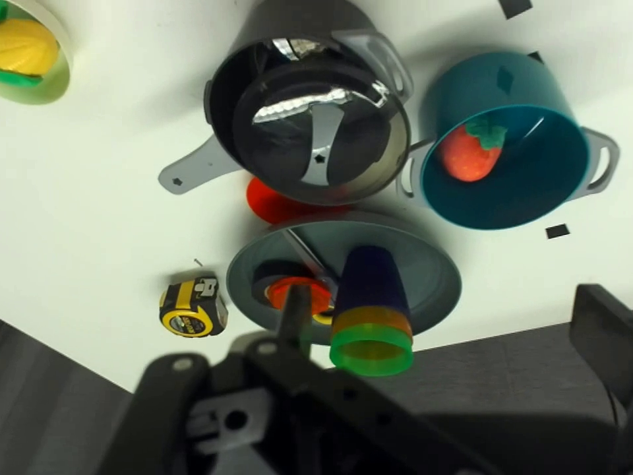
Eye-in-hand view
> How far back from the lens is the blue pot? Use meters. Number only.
0.305
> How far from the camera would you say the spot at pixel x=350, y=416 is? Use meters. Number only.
0.086
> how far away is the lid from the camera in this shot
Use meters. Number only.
0.300
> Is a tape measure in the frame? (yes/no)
yes
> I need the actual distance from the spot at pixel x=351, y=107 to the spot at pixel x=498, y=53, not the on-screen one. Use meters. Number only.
0.133
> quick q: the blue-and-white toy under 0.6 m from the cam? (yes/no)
not in frame
